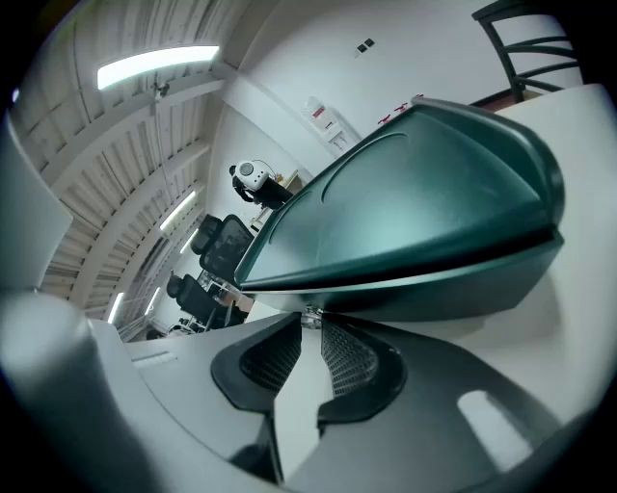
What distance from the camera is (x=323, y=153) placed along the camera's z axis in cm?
188.3

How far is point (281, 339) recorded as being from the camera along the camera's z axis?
0.259 feet

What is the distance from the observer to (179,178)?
2539 mm

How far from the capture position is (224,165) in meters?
2.715

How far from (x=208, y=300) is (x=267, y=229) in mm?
1203

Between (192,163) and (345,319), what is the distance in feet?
13.851

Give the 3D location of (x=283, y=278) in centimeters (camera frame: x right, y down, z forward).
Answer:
(-1.8, 2.5, 10.0)

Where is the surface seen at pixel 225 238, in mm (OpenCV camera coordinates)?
(-596, -39, 941)

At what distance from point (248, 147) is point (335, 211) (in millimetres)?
2999

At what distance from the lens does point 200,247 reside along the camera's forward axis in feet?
3.009

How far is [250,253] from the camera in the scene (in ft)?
0.560

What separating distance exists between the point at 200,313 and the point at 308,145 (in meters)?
2.362

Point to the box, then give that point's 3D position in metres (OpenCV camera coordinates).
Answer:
[414, 212], at (0.032, -0.010, 0.038)

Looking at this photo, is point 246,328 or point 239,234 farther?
point 239,234

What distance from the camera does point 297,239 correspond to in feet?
0.358

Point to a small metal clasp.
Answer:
(311, 313)

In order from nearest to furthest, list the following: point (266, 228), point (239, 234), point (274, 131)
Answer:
point (266, 228), point (239, 234), point (274, 131)

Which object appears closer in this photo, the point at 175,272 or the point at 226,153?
the point at 226,153

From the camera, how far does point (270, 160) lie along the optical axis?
7.688 feet
